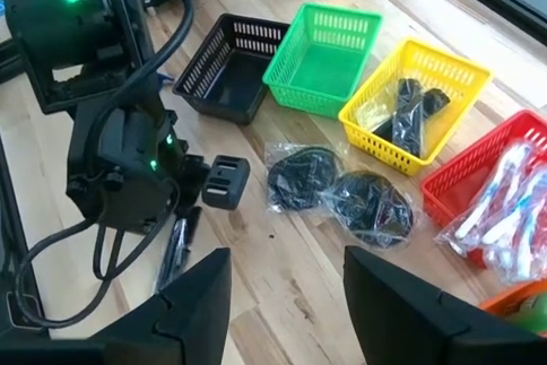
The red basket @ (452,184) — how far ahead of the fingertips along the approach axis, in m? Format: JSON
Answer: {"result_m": 0.299}
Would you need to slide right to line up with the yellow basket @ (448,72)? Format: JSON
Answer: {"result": true}
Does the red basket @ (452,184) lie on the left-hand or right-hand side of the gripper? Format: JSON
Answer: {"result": "right"}
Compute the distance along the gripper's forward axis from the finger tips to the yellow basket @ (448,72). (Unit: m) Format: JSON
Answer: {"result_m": 0.376}
